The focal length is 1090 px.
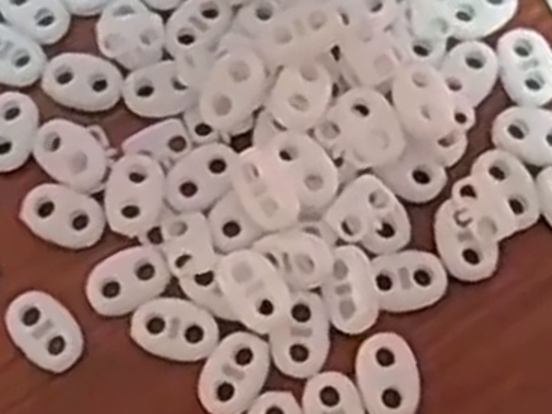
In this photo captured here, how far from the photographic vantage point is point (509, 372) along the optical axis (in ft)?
0.944

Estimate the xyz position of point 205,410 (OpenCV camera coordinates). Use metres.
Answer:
(-0.018, 0.052, 0.281)

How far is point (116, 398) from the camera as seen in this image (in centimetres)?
28.1

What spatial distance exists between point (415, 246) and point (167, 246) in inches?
2.60

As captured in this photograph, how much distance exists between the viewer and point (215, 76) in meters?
0.295

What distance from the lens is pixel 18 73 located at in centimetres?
30.0

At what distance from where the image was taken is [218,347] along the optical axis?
0.928 feet

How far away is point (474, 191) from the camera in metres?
0.296

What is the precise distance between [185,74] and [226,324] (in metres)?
0.069

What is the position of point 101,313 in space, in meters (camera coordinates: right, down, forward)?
(-0.046, 0.028, 0.285)

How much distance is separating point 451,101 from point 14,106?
0.120m

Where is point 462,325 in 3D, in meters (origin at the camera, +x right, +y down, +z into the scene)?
(0.049, 0.031, 0.290)

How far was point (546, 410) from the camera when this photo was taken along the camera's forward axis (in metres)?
0.286

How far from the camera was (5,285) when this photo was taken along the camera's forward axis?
288mm

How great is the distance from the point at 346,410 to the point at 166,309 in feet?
0.174

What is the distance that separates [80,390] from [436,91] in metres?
0.124

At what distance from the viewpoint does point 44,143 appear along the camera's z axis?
0.294m

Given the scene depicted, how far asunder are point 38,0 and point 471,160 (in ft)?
0.427
